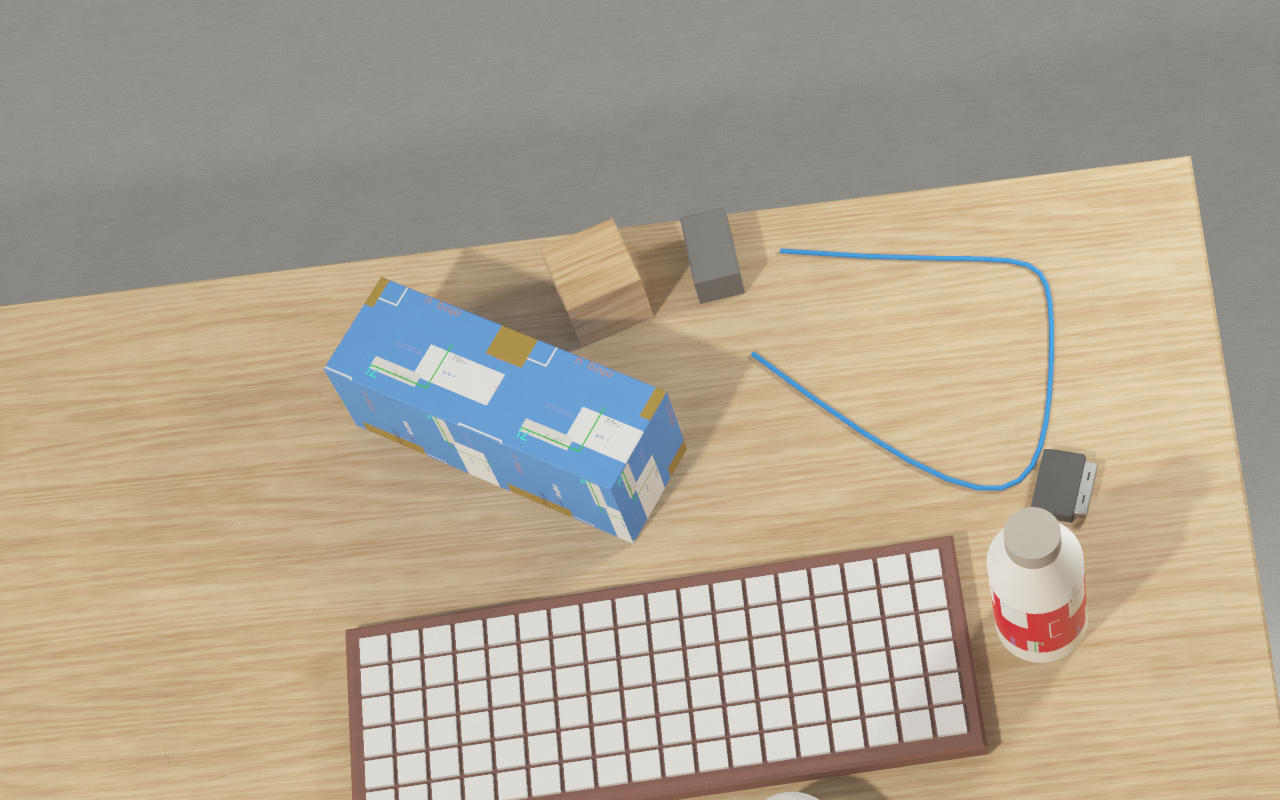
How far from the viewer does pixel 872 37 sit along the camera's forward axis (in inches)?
102.68

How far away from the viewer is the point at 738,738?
1493 mm

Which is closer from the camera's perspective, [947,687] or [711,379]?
[947,687]

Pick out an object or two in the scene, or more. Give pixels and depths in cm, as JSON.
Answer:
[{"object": "block", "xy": [712, 255], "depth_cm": 162.8}]

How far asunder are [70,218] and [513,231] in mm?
457

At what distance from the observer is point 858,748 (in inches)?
58.26

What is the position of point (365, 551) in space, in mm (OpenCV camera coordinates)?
(-164, 91, 1607)

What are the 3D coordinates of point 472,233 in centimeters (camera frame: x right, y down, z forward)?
(-16.1, -16.0, 258.3)

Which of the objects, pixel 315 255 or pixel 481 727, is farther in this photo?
pixel 315 255

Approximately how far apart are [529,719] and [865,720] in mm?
190

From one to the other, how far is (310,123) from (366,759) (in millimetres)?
1256

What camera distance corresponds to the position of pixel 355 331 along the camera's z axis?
159.0 centimetres

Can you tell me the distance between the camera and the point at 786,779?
1485 mm

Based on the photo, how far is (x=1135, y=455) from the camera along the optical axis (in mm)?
1549

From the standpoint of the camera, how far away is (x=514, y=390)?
1.55m

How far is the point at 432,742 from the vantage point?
4.998 feet

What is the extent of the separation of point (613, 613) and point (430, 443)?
0.520 ft
